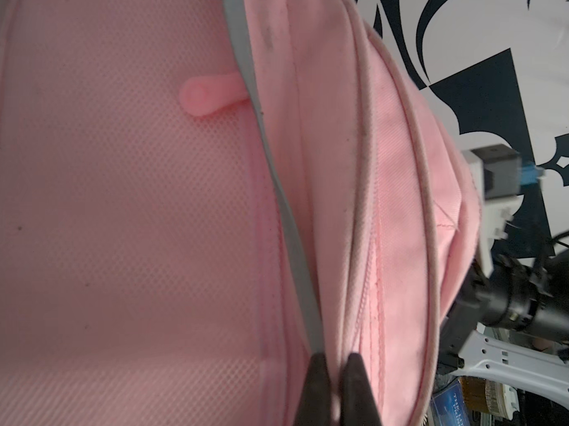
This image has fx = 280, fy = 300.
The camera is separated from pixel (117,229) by 11 centimeters.
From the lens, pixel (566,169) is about 42 centimeters away.
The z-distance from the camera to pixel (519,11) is 37 centimeters.
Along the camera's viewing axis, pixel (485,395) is 65 centimeters out.
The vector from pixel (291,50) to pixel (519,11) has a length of 51 centimeters.
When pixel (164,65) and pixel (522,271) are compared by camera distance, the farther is pixel (522,271).
